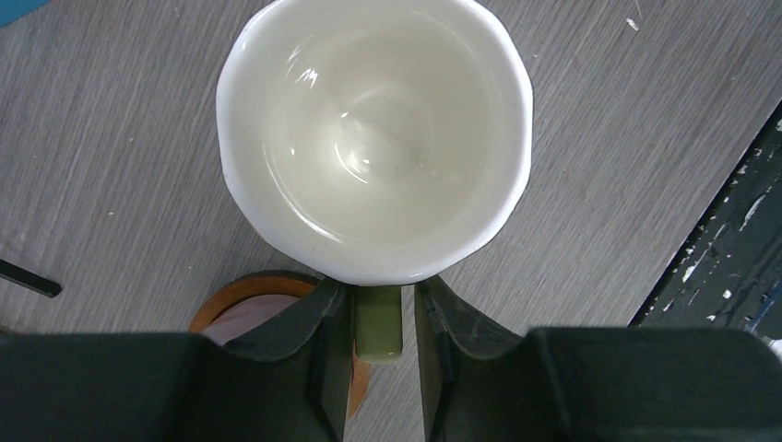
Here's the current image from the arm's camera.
Determine whether the cream-yellow ceramic mug at [375, 87] is within 6 in of the end-effector fingertips. (yes/no)
Answer:
Yes.
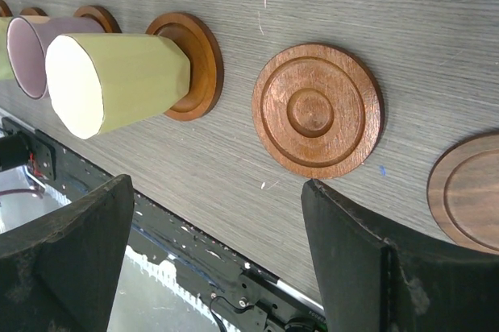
Determine whether the mauve cup at [32, 30] is within 7 in of the end-effector fingertips. (yes/no)
Answer:
No.
